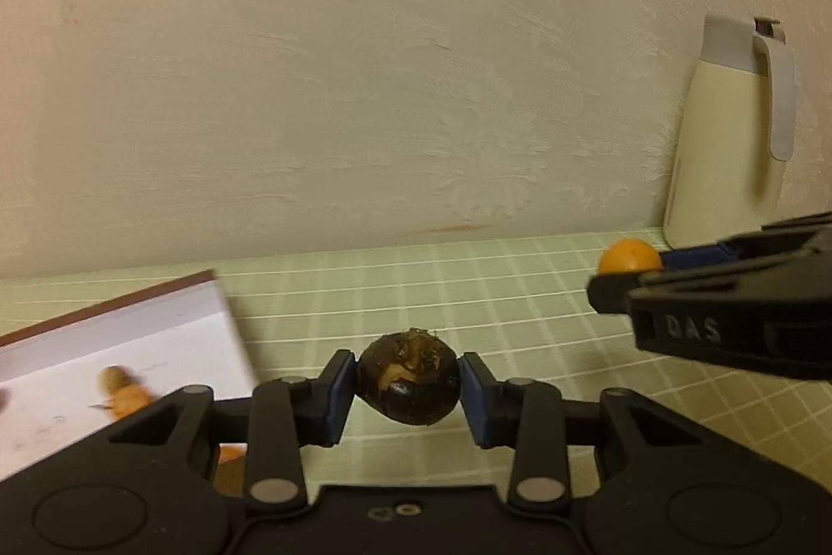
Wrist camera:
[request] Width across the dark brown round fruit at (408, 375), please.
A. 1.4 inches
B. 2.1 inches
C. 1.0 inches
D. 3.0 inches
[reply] A
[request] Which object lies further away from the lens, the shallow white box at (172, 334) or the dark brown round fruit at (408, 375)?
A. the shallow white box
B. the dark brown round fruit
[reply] A
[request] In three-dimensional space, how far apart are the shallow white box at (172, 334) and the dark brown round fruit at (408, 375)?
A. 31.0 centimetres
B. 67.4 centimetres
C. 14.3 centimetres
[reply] A
